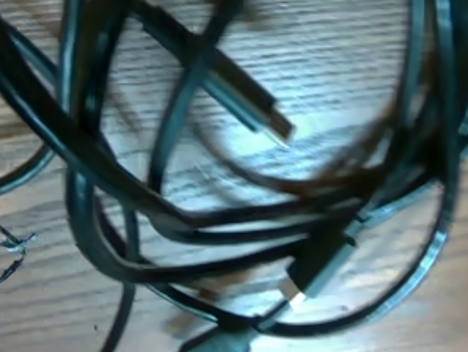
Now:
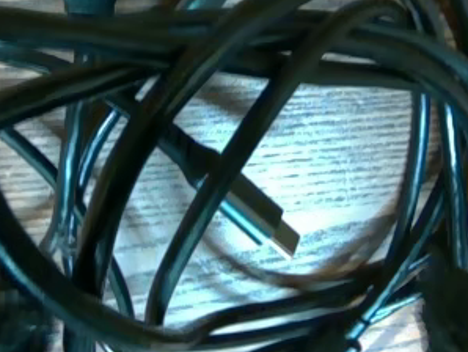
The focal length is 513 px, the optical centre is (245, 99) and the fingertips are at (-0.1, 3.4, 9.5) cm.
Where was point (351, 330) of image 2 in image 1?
[346, 227]
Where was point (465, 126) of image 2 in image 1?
[458, 12]
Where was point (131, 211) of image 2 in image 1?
[131, 114]
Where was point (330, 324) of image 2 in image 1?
[327, 226]
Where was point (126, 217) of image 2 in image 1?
[126, 120]
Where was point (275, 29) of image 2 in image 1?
out of view
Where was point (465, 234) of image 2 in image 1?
[457, 130]
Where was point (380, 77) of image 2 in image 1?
out of view
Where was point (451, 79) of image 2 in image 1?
out of view
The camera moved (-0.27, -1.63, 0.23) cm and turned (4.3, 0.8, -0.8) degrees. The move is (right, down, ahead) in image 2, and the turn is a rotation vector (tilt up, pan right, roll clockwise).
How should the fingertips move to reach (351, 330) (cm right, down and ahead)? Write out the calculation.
In image 1: (346, 227)
Lens distortion: small
With the camera's turn undone = (346, 227) rotated by (-4.3, -0.8, 0.8) degrees = (339, 270)
Parallax in y = 270 - 330 = -60 px
Pixels from centre = 270 - 99 = 171 px
Depth = (focal length · move down - pixels from centre · move ahead) / parallax = (513 · (-1.63) - 171 · 0.23) / (-60) = (-836.19 - 39.33) / (-60) = -875.52 / (-60) = 14.6 cm
Right of the camera = (x - centre x) · depth / focal length = (351 - 245) · 14.6 / 513 = 3.0 cm
Down from the camera = (y - centre y) · depth / focal length = (330 - 99) · 14.6 / 513 = 6.6 cm
Offset = (right, down, depth) - fingertips = (3.0, 6.6, 14.6) - (-0.1, 3.4, 9.5) = (3.1, 3.2, 5.1) cm
Between the fingers? no
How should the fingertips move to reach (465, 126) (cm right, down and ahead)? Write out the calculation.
In image 1: (458, 12)
Lens distortion: small
With the camera's turn undone = (458, 12) rotated by (-4.3, -0.8, 0.8) degrees = (449, 54)
Parallax in y = 54 - 126 = -72 px
Pixels from centre = 54 - 99 = -45 px
Depth = (focal length · move down - pixels from centre · move ahead) / parallax = (513 · (-1.63) - (-45) · 0.23) / (-72) = (-836.19 - (-10.35)) / (-72) = -825.84 / (-72) = 11.5 cm
Right of the camera = (x - centre x) · depth / focal length = (465 - 245) · 11.5 / 513 = 4.9 cm
Down from the camera = (y - centre y) · depth / focal length = (126 - 99) · 11.5 / 513 = 0.6 cm
Offset = (right, down, depth) - fingertips = (4.9, 0.6, 11.5) - (-0.1, 3.4, 9.5) = (5.0, -2.8, 2.0) cm
Between the fingers? no
